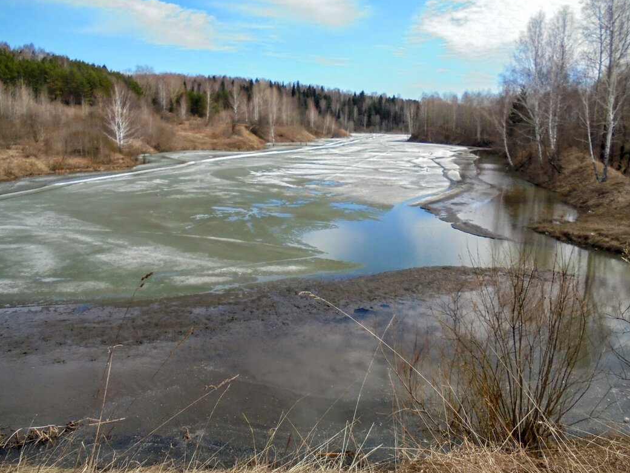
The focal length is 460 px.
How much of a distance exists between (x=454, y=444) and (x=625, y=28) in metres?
20.7

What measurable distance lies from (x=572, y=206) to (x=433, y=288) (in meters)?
13.4

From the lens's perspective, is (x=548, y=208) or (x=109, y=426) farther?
(x=548, y=208)

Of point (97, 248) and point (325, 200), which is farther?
point (325, 200)

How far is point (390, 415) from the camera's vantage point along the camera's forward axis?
4766mm

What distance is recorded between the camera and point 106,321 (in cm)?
723

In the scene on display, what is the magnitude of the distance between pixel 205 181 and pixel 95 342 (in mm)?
18026

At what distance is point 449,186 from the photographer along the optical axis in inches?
955

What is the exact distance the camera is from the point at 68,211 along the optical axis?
15836 mm

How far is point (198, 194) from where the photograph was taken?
64.3 feet

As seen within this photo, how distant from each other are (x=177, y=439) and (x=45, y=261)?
24.5 ft

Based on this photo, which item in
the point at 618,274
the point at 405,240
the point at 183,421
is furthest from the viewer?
the point at 405,240

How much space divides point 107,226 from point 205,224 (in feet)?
9.21

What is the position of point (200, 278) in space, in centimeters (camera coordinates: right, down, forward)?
(-230, 84, 923)

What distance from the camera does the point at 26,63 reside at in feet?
186

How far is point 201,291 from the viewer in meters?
8.55

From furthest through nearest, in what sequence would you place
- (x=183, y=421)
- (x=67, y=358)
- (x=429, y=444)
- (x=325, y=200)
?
(x=325, y=200)
(x=67, y=358)
(x=183, y=421)
(x=429, y=444)

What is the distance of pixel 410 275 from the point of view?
9.62 meters

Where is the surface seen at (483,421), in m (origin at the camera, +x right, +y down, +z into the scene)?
(1.26, 1.38, 3.41)

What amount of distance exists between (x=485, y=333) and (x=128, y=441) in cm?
499

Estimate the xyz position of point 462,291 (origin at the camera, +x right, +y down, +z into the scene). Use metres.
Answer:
(2.80, 1.04, 8.72)

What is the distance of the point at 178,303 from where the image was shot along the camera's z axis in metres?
7.99
